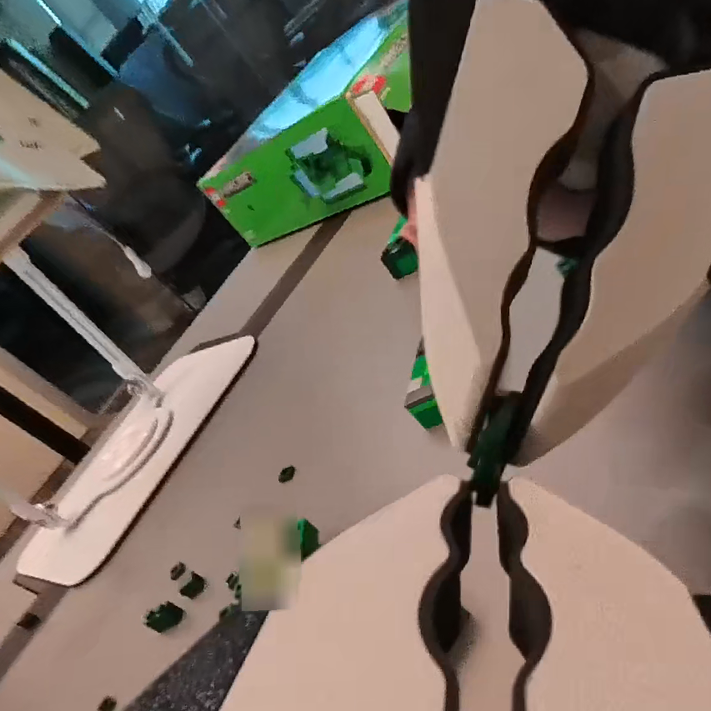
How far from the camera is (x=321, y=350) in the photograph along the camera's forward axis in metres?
0.463

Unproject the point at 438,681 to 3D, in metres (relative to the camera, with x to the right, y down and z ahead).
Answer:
(0.010, 0.039, 0.073)

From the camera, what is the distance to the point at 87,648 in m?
0.382

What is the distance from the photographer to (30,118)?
0.580 m

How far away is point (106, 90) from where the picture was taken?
378.9 cm

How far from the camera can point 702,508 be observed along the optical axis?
0.173 metres

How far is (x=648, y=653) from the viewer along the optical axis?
73 millimetres

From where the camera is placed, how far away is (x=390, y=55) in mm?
566

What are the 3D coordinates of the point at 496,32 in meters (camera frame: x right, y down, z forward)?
(0.031, -0.061, 0.155)

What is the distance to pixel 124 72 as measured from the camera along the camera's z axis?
4.209 meters

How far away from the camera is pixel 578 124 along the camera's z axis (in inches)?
5.90
